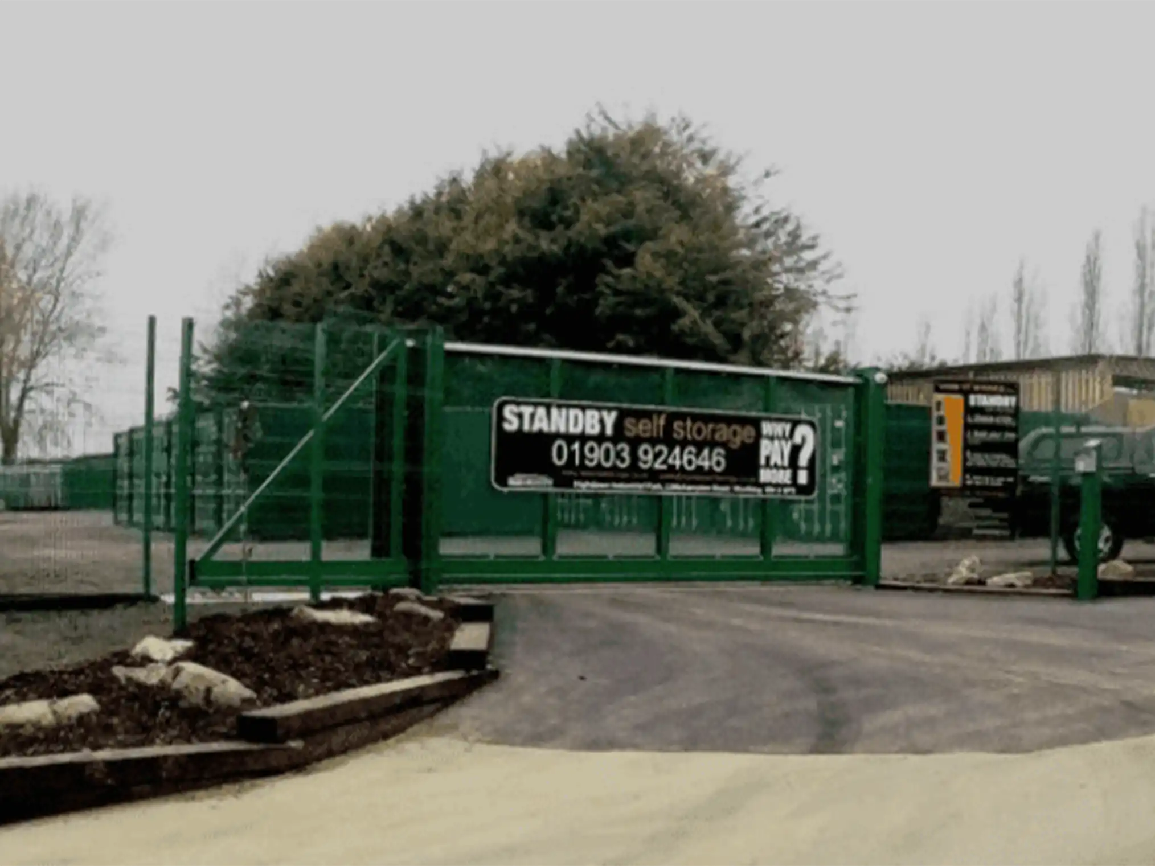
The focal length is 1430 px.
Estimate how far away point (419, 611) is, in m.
9.602
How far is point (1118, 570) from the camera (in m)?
15.055
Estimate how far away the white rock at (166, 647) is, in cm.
792.6
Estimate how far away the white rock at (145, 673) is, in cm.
730.1
